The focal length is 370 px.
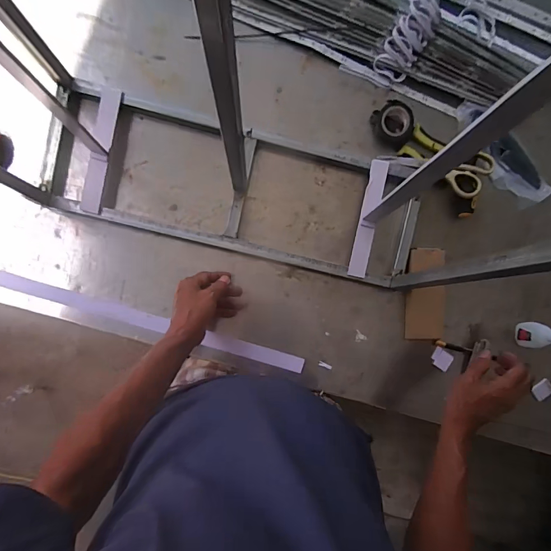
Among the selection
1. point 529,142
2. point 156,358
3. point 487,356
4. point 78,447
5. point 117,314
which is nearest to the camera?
point 78,447

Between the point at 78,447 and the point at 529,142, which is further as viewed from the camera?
the point at 529,142

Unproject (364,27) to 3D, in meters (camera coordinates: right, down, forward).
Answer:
(0.149, -0.394, 0.674)

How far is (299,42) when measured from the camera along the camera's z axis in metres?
0.674

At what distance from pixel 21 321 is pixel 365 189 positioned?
130.3 centimetres

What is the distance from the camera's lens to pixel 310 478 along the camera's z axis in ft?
0.917

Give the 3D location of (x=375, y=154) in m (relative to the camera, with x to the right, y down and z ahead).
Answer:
(0.173, -0.197, 0.668)

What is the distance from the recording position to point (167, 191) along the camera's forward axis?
0.657 meters

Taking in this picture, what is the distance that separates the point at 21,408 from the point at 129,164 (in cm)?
120.6

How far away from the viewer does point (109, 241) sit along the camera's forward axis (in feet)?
2.085

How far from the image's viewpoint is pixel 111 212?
62.5 centimetres

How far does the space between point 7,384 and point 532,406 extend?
5.333 ft

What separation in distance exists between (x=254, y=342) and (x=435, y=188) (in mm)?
410

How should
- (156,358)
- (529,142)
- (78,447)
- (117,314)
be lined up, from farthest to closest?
1. (529,142)
2. (117,314)
3. (156,358)
4. (78,447)

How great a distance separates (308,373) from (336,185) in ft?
1.081

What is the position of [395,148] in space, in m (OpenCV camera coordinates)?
(0.208, -0.208, 0.669)

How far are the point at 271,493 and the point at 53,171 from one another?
59.7cm

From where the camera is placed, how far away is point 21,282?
0.617 meters

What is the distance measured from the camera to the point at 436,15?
646 mm

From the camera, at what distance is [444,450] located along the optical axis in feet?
1.550

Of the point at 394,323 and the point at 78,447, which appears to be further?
the point at 394,323

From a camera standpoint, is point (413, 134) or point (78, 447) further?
point (413, 134)

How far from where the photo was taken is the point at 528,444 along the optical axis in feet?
2.071
